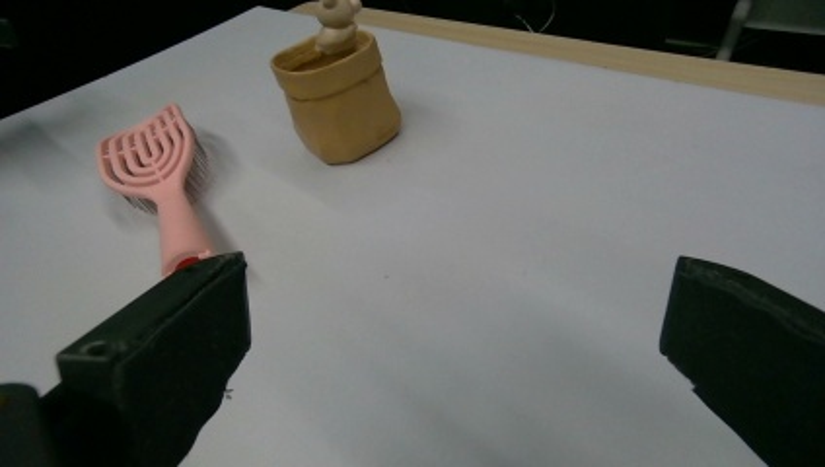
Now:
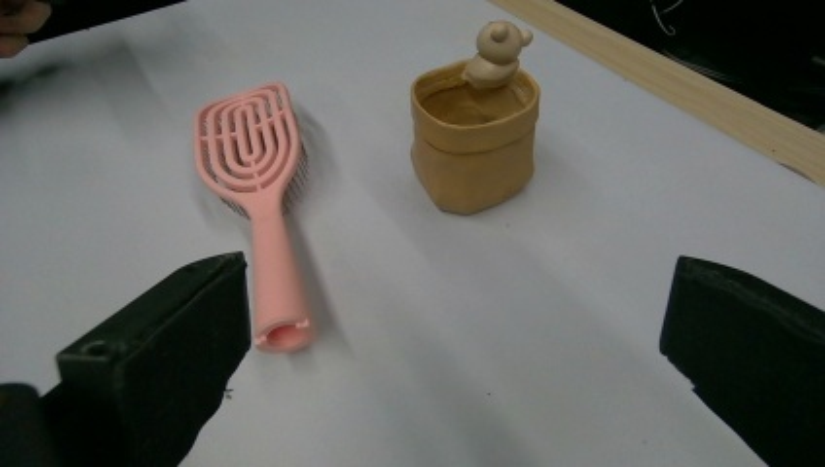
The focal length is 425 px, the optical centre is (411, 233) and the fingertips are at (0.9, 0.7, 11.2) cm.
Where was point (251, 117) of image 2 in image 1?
[149, 133]
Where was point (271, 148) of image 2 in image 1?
[168, 148]
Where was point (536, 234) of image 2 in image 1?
[418, 163]
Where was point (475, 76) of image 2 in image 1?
[324, 44]
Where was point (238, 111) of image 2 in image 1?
[137, 133]
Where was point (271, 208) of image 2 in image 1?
[173, 190]
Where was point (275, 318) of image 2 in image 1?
[175, 252]
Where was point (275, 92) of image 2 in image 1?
[168, 110]
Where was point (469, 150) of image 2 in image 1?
[327, 93]
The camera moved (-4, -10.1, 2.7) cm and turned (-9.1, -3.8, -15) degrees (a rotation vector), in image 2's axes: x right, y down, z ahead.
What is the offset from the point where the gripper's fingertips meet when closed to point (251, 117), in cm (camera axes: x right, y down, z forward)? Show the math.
In image 1: (149, 133)
Lens distortion: small
With the camera's turn undone = (149, 133) rotated by (9.1, 3.8, 15) degrees = (215, 0)
Parallax in y = 0 - 117 = -117 px
Pixels from centre = 0 - 233 = -233 px
Depth = (focal length * move down - pixels from centre * move ahead) / parallax = (425 * (-10.1) - (-233) * 2.7) / (-117) = (-4292.5 - (-629.1)) / (-117) = -3663.4 / (-117) = 31.3 cm
Right of the camera = (x - centre x) * depth / focal length = (251 - 411) * 31.3 / 425 = -11.8 cm
Down from the camera = (y - centre y) * depth / focal length = (117 - 233) * 31.3 / 425 = -8.5 cm
From the fingertips = (right, down, depth) - fingertips = (-11.8, -8.5, 31.3) - (0.9, 0.7, 11.2) = (-12.7, -9.2, 20.1) cm
Is that point where the fingertips would close? no
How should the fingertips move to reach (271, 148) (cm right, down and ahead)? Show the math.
In image 1: (168, 148)
Lens distortion: small
With the camera's turn undone = (168, 148) rotated by (9.1, 3.8, 15) degrees = (231, 21)
Parallax in y = 21 - 148 = -127 px
Pixels from centre = 21 - 233 = -212 px
Depth = (focal length * move down - pixels from centre * move ahead) / parallax = (425 * (-10.1) - (-212) * 2.7) / (-127) = (-4292.5 - (-572.4)) / (-127) = -3720.1 / (-127) = 29.3 cm
Right of the camera = (x - centre x) * depth / focal length = (271 - 411) * 29.3 / 425 = -9.7 cm
Down from the camera = (y - centre y) * depth / focal length = (148 - 233) * 29.3 / 425 = -5.9 cm
From the fingertips = (right, down, depth) - fingertips = (-9.7, -5.9, 29.3) - (0.9, 0.7, 11.2) = (-10.6, -6.6, 18.1) cm
Is that point where the fingertips would close? no
